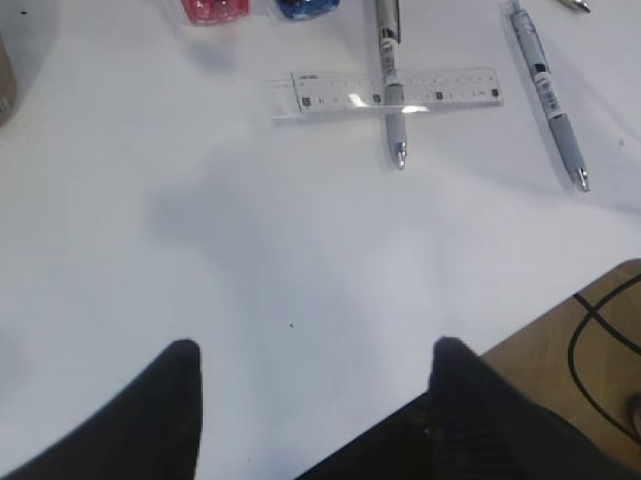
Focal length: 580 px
is the camera less than 20 cm away from the surface at (263,84)
Reply YES or NO. NO
In this photo, does the surface at (498,25) lie less than 20 cm from the point the shot was taken from? Reply YES or NO. NO
Do you think the surface at (311,422) or the surface at (607,255) is closer to the camera? the surface at (311,422)
Say whether the surface at (229,138) sits closer to the lens than the surface at (193,399) does. Reply YES or NO. NO
